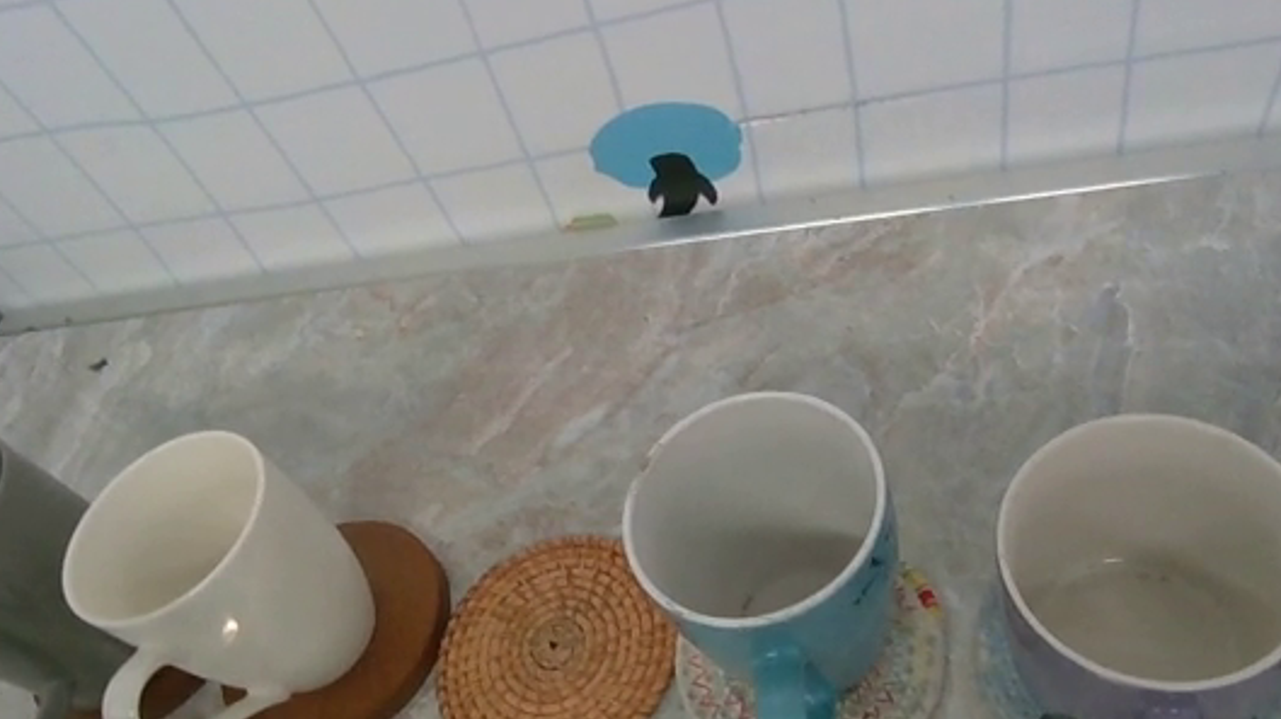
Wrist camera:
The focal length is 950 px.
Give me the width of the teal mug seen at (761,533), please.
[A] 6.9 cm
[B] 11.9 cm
A
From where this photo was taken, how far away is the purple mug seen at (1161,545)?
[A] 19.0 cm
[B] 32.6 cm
B
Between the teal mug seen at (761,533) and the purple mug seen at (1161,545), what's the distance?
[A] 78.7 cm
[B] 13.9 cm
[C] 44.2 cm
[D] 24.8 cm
B
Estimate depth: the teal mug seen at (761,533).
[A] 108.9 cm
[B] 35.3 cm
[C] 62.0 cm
B
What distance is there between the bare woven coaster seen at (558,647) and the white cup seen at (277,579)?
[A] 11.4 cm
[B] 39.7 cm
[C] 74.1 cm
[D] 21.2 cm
A
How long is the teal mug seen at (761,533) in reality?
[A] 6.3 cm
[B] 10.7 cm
B
